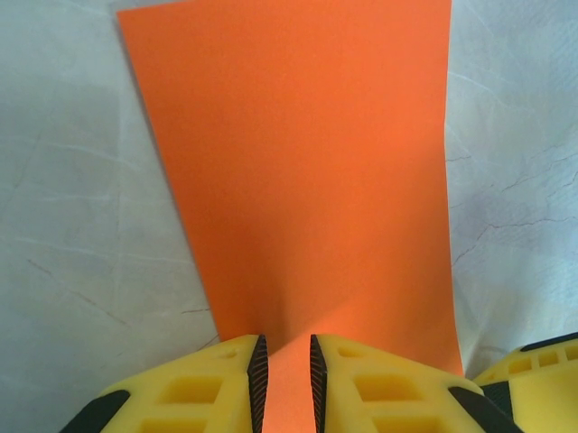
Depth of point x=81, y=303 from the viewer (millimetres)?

Roughly 68 mm.

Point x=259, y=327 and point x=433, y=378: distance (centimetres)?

Estimated: 4.4 cm.

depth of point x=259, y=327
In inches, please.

That's 3.6 in.

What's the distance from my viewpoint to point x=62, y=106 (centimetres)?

Roughly 6.1 cm from the viewpoint.

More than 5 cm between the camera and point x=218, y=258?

yes

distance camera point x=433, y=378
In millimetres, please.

Roughly 65 mm from the viewpoint.

